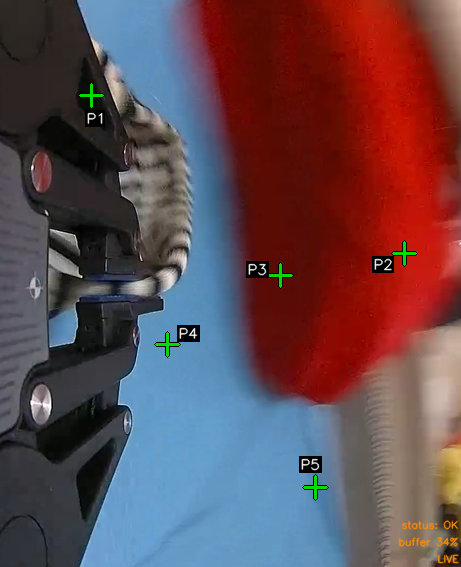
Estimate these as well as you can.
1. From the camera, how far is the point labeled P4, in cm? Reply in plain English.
The depth of the point labeled P4 is 35.7 cm.
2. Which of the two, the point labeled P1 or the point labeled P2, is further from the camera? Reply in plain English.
Of the pair the point labeled P1 and the point labeled P2, the one farther out is the point labeled P2.
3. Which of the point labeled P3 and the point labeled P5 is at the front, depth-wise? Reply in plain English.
Between the point labeled P3 and the point labeled P5, the one more in the foreground is the point labeled P3.
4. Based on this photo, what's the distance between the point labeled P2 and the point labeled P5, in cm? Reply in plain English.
The actual distance between the point labeled P2 and the point labeled P5 is close to 39.1 cm.
